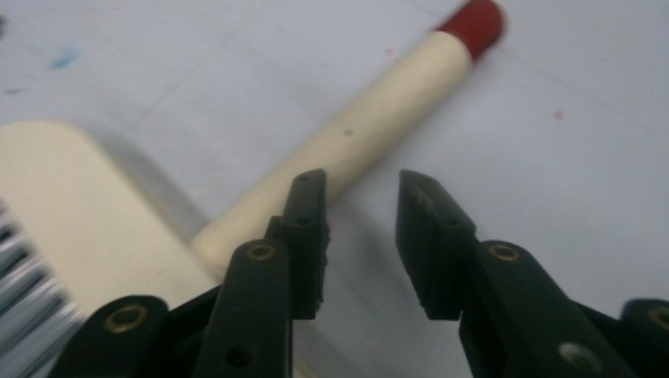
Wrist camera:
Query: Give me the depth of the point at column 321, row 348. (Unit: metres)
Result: About 0.110 metres.
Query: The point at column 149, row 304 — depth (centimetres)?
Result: About 6.2 centimetres.
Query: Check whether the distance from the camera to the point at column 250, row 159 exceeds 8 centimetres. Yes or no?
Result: Yes.
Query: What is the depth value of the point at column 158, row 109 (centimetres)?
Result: About 13.7 centimetres.
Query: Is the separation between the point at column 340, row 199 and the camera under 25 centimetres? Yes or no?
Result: Yes.
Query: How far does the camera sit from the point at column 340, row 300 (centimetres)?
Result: About 11.6 centimetres.
